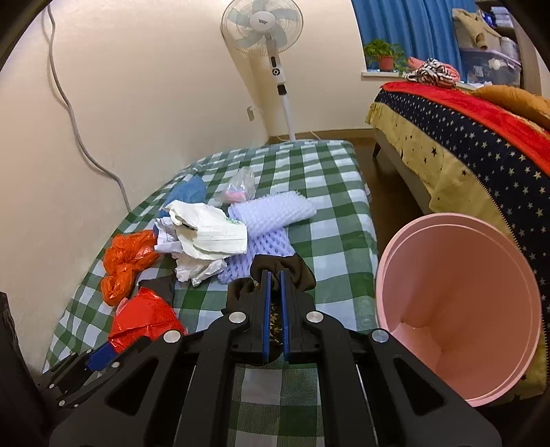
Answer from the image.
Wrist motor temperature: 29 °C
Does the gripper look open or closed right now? It looks closed.
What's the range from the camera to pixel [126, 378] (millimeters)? 40 millimeters.
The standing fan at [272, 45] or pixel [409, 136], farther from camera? The standing fan at [272, 45].
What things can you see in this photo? A table with a checked cloth, crumpled fabric items in several colours, a large round pink tub, a white fan, a bed, a potted plant, a blue curtain and black robot parts.
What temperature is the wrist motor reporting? 29 °C
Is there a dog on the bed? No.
